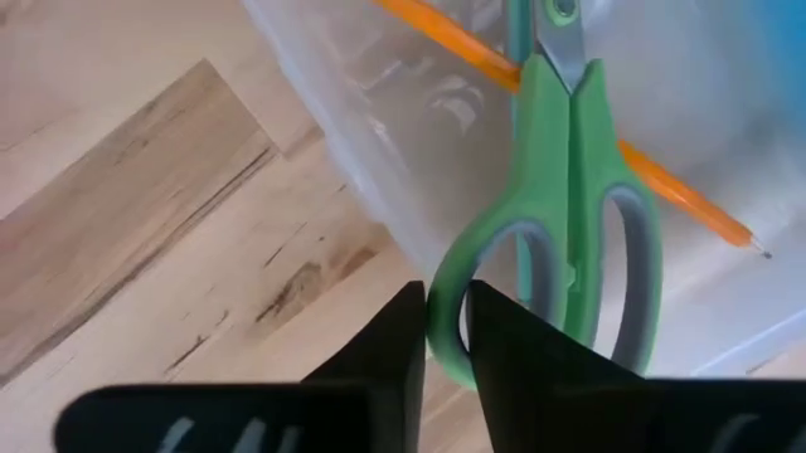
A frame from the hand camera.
Prompt: In the frame, is the green-handled scissors @ column 569, row 239 right or left of the jaws?
Response: Right

Prompt: Left or right: which lateral move takes the gripper away from the orange pencil @ column 661, row 189?
Response: Left

